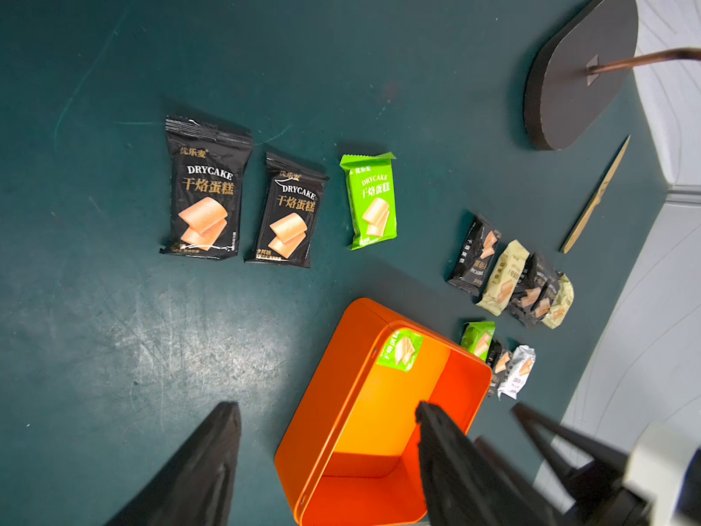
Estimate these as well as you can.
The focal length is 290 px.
(1) Is the distance from the camera to pixel (x=44, y=350) greater than the distance to pixel (x=647, y=270)?
Solution: No.
(2) I'd like the distance from the camera to pixel (x=112, y=435).
Solution: 19.8 centimeters.
(3) How far away does pixel (x=256, y=125) sit from the point where this was shot?
Solution: 19.9 centimeters.
(4) Estimate the distance from the camera to pixel (x=490, y=485).
Solution: 6.7 centimeters.
(5) Depth reading at pixel (x=142, y=16)?
Solution: 15.3 centimeters.
